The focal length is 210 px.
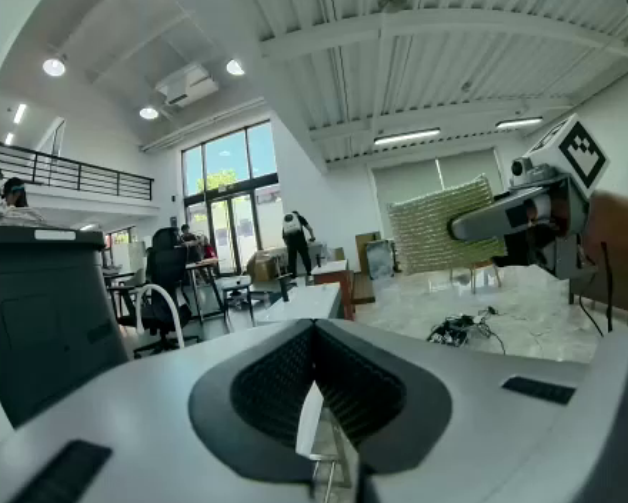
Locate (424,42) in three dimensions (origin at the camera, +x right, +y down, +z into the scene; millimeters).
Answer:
(1053, -1888, 1285)

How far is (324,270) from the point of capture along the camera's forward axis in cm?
246.9

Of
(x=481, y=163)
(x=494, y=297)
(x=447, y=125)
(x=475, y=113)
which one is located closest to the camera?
(x=494, y=297)

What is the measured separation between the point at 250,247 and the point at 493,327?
5197 millimetres

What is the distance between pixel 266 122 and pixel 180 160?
294.2 cm

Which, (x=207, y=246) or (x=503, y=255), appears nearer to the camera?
(x=503, y=255)

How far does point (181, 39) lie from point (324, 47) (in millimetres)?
3887

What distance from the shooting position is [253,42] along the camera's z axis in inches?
43.15

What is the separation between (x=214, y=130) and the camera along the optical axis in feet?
16.787

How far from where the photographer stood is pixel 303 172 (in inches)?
189.36

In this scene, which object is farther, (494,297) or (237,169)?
(237,169)

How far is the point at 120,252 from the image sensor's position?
4712 mm

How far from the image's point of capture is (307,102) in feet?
7.352

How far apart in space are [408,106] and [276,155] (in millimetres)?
3264

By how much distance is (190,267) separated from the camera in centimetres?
231.4

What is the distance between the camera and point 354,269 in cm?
480.7

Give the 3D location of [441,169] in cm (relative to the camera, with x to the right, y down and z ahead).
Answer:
(310.0, -188.3, 447.0)

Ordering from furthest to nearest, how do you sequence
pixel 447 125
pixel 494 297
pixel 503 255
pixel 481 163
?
pixel 481 163, pixel 447 125, pixel 494 297, pixel 503 255

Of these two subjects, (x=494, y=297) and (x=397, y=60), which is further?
(x=494, y=297)

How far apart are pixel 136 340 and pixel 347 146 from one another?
14.971 ft

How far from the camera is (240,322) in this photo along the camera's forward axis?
255.5 cm

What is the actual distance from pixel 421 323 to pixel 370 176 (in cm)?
354.8

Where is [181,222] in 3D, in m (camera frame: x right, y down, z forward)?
(-3.826, -0.742, 5.654)
